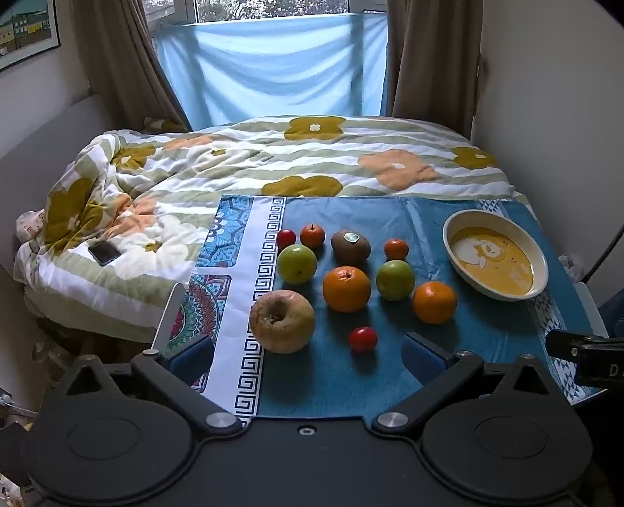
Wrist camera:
The wrinkled yellow apple is roughly 3 inches across.
Between the kiwi and the flowered duvet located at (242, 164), the more distant from the lens is the flowered duvet.
The actual distance between the blue cloth located at (335, 386) and the wrinkled yellow apple located at (282, 321) is close to 4 inches.
